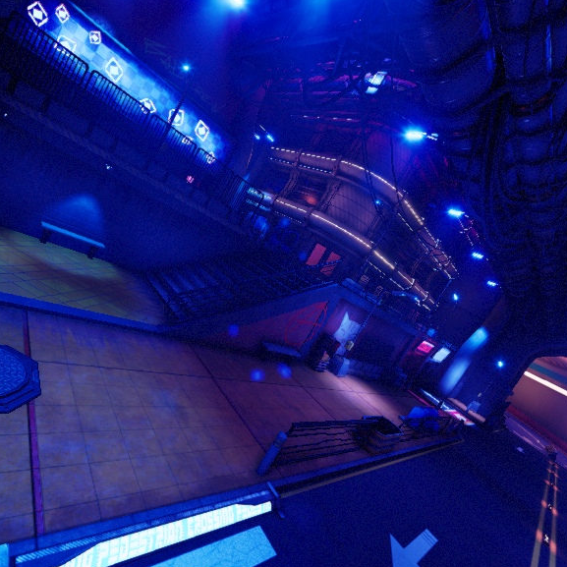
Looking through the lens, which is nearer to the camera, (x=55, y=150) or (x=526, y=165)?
(x=526, y=165)

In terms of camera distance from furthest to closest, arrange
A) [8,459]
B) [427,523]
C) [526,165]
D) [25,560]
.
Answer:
[526,165]
[427,523]
[8,459]
[25,560]

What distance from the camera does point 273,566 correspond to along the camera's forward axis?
5.42m

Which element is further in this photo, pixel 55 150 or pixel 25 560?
pixel 55 150

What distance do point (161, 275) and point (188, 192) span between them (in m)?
4.48

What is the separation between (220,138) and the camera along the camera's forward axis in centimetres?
2229

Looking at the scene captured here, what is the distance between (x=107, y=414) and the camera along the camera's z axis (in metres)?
6.26

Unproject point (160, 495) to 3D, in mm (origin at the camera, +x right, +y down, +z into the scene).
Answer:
(-2107, 3630, 5247)

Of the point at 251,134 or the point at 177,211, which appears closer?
the point at 177,211

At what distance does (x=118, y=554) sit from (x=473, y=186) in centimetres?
1437

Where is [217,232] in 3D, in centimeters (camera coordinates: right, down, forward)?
(-381, -291, 1794)

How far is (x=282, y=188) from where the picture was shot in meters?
30.9

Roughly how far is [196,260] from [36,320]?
10329 millimetres

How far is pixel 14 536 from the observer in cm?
368

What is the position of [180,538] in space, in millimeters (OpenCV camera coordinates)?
(-1651, 4057, 4893)

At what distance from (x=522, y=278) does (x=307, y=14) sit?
1963cm

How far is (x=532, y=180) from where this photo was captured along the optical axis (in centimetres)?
1153

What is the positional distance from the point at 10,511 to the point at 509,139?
1395cm

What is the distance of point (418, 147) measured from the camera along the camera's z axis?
23.9m

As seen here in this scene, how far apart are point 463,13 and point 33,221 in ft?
50.5

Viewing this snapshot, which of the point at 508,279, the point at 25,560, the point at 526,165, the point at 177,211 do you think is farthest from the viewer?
the point at 508,279

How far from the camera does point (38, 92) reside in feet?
36.6

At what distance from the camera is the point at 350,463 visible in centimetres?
981
